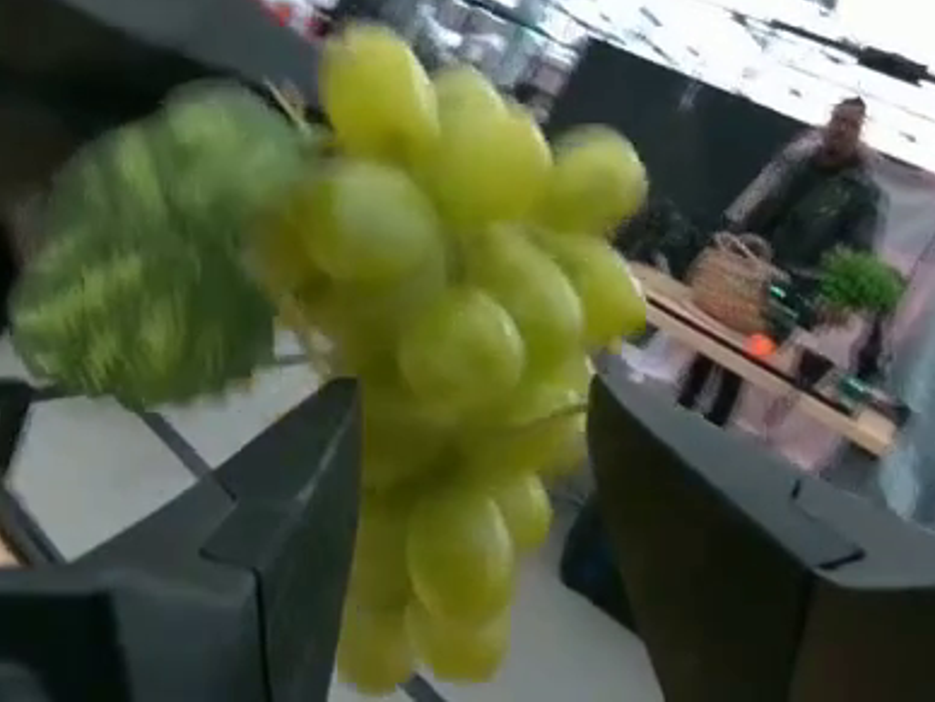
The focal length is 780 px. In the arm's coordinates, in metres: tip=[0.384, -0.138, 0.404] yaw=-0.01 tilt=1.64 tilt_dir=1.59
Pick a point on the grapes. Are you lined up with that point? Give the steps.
Grapes: pixel (456, 300)
Spot straight below the gripper: (473, 405)
Gap right in the image ≈ -0.008 m
Gap up in the image ≈ 0.003 m
Image right, in the arm's axes = (cos(yaw), sin(yaw)) = (cos(-0.01), sin(-0.01)) = (1.000, -0.010)
Image up, in the arm's axes = (-sin(yaw), cos(yaw)) = (0.010, 1.000)
Move = gap right × image right + gap up × image up = -0.008 × (1.000, -0.010) + 0.003 × (0.010, 1.000) = (-0.008, 0.003) m
New position = tip + move = (0.384, -0.138) + (-0.008, 0.003) = (0.376, -0.135) m
Distance to move = √((-0.008)² + 0.003²) = 0.009 m
Lined up (within 0.02 m)? 0.009 < 0.02, so yes
